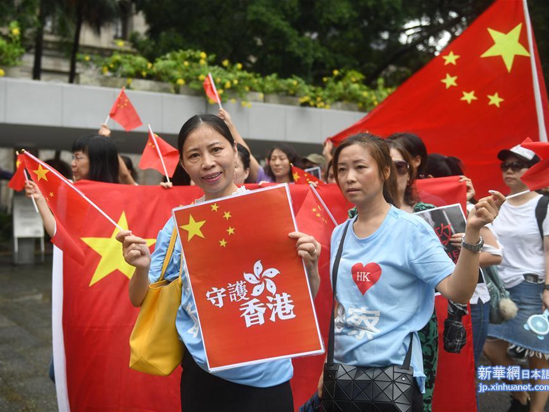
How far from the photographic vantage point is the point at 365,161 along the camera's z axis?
2211mm

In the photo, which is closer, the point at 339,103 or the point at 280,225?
the point at 280,225

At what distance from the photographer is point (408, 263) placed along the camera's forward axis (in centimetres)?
211

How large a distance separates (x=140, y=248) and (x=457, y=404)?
217cm

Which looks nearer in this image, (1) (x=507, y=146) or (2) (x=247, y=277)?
(2) (x=247, y=277)

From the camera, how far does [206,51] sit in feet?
49.9

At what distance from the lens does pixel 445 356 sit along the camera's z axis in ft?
10.7

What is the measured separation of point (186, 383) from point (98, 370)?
138 cm

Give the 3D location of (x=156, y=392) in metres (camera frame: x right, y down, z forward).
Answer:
(-0.68, 1.07, 3.29)

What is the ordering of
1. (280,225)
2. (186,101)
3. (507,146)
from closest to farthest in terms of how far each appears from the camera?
(280,225)
(507,146)
(186,101)

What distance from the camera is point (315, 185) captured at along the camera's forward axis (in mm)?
3543

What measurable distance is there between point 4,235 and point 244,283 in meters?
13.5

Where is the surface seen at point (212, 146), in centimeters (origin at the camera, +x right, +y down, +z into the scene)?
(-22, -21, 205)

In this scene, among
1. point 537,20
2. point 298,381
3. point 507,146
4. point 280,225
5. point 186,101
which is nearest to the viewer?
point 280,225

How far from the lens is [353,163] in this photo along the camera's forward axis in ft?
7.31

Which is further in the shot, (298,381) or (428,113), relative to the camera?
(428,113)

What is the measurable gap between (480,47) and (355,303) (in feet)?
12.0

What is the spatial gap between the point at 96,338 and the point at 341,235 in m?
1.72

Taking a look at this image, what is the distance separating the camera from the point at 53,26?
768 inches

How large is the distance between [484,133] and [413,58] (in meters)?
14.5

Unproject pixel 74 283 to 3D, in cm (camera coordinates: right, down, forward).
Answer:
(-116, 45, 335)

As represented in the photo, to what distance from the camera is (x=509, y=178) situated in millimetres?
3913

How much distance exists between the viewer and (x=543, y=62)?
15.8 m
